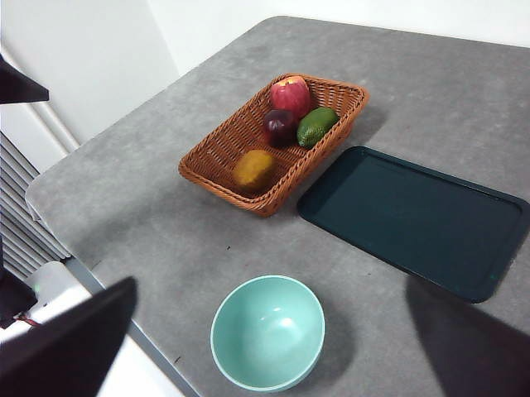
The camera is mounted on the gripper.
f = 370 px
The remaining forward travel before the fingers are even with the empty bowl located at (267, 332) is 235 mm.
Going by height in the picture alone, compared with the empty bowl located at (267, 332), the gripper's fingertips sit higher.
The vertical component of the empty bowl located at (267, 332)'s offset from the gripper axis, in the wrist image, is 224 mm down.
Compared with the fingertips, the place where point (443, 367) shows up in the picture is lower.
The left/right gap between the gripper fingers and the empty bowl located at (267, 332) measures 6 mm to the left.
